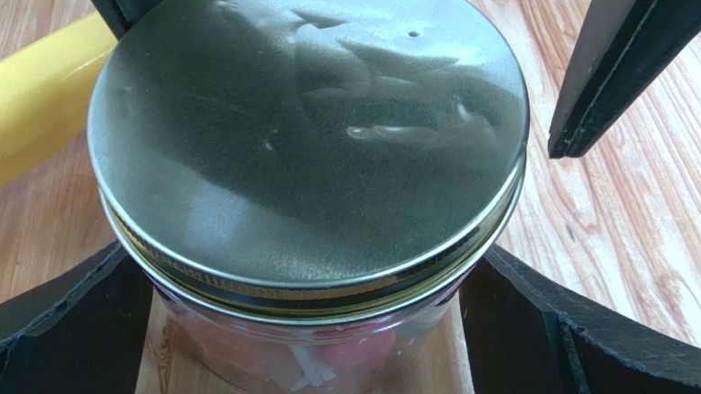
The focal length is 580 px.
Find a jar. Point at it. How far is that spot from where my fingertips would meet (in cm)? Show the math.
Where the fingertips would meet: pixel (308, 252), depth ≈ 14.9 cm
Jar: pixel (308, 115), depth ≈ 10.1 cm
Ahead = object depth − fingertip depth = 10.1 − 14.9 = -4.8 cm
Right of the fingertips ≈ 0.0 cm
Down from the fingertips ≈ -3.0 cm
Total distance = √(ahead² + right² + down²) = √((-4.8)² + 0.0² + (-3.0)²) = 5.7 cm
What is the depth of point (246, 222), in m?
0.091
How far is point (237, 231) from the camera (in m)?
0.090
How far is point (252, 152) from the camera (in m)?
0.097
